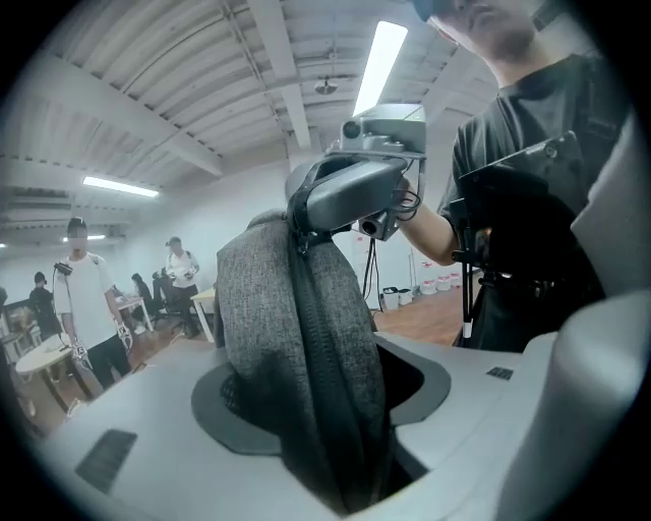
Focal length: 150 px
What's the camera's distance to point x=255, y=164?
Approximately 2.32 m.
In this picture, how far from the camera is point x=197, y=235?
Depth: 2.50 m.
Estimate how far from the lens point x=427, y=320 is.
1.73 m, roughly.
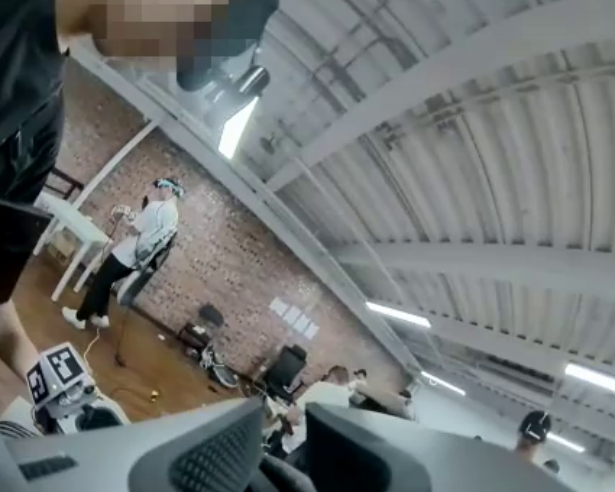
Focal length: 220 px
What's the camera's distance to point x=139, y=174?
Approximately 2.70 m.
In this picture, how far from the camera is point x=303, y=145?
Depth: 2.50 m.
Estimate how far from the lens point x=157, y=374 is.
1.70 m, roughly.
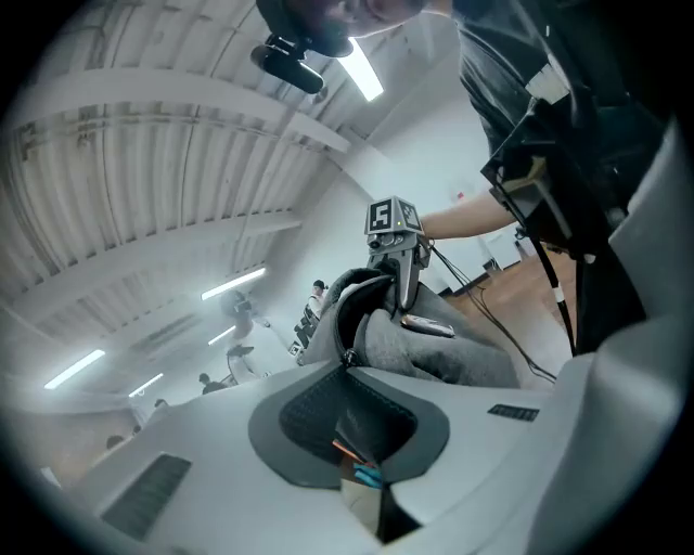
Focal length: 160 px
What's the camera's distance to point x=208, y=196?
Approximately 1.51 m.
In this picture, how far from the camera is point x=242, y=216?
Depth: 2.19 m.
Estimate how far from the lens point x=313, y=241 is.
3.18 m, roughly.
